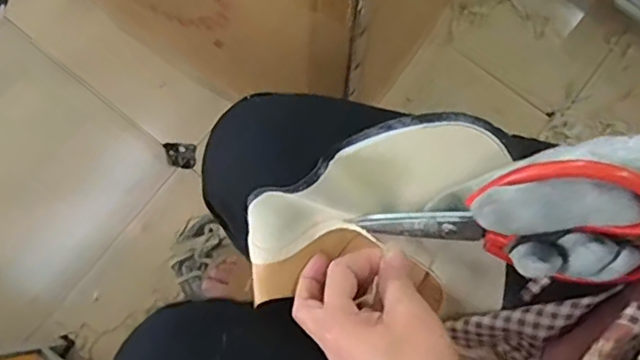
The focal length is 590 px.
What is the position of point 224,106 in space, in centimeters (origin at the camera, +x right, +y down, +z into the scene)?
(-17.8, -13.7, 109.6)

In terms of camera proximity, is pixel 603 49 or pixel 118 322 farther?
pixel 603 49

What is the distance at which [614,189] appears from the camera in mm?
304

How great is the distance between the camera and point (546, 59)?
3.681 feet

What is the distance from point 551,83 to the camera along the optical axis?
1.111 m

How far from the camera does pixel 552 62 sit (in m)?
1.121

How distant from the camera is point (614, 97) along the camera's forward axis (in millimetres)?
1104

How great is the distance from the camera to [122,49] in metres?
1.092

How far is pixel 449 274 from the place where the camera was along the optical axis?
0.411 meters

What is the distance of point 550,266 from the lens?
337mm

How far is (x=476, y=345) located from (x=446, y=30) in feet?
2.702

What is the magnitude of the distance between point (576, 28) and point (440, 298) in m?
0.907

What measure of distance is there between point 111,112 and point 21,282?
0.339 metres

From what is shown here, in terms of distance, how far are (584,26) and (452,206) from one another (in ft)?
3.076

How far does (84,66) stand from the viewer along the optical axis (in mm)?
1085

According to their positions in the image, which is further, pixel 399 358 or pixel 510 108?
pixel 510 108

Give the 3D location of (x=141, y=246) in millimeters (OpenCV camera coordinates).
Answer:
(-316, 118, 1047)

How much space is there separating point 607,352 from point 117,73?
0.973 metres

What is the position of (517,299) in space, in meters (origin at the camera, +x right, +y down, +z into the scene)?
(0.136, 0.082, 0.407)

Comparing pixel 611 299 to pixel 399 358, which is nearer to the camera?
pixel 399 358

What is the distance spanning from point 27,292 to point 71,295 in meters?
0.080

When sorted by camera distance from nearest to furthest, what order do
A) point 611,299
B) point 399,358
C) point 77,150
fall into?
point 399,358
point 611,299
point 77,150

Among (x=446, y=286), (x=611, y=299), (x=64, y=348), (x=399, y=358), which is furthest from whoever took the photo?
(x=64, y=348)
